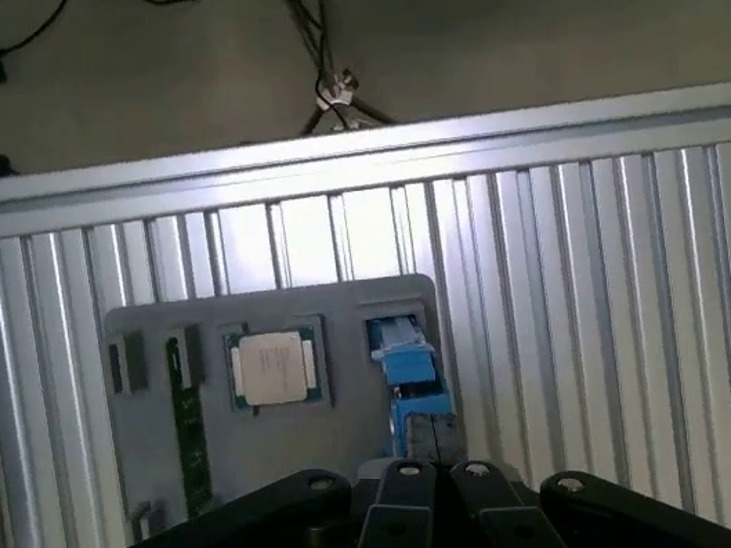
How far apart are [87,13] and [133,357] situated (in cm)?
111.1

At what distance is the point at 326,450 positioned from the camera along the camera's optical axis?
34.0 cm

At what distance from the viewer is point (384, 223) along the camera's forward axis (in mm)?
339

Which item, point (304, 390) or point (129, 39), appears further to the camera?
point (129, 39)

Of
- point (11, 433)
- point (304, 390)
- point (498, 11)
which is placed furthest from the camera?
point (498, 11)

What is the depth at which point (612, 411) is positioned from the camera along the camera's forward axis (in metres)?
0.337

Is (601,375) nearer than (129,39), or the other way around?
(601,375)

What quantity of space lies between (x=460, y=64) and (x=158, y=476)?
1.009 metres

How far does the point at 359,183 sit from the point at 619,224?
16.5 cm

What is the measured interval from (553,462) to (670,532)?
0.275 m

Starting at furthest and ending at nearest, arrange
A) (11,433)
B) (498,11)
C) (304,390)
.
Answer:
(498,11) → (11,433) → (304,390)

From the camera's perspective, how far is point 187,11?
114.3 cm

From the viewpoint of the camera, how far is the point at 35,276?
35.1 centimetres

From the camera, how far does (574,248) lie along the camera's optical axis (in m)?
0.335

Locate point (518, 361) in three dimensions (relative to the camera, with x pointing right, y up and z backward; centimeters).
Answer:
(9.7, -5.5, -33.9)

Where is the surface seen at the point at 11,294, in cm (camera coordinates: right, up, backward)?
(-22.2, -1.2, -34.9)

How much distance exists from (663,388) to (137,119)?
1132mm

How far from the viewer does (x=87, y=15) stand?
3.773ft

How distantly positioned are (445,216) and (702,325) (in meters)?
0.178

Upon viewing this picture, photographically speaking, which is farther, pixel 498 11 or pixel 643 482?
pixel 498 11

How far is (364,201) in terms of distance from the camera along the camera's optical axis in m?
0.339

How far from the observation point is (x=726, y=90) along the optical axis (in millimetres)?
323

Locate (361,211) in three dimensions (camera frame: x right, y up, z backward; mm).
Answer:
(-2, 39, -339)
